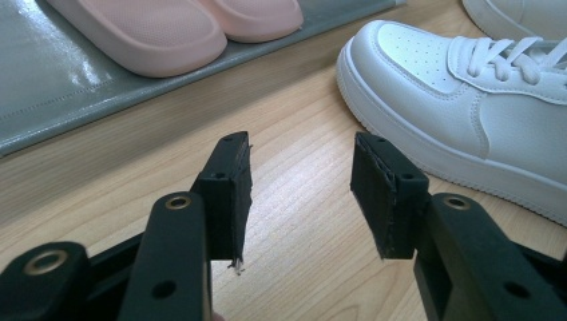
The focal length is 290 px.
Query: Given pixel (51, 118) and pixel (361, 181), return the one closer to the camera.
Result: Pixel (361, 181)
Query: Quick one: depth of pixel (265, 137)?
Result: 8.6 inches
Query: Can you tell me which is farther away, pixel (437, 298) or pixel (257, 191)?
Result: Pixel (257, 191)
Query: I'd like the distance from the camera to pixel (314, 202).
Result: 7.6 inches
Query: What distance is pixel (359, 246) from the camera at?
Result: 7.2 inches
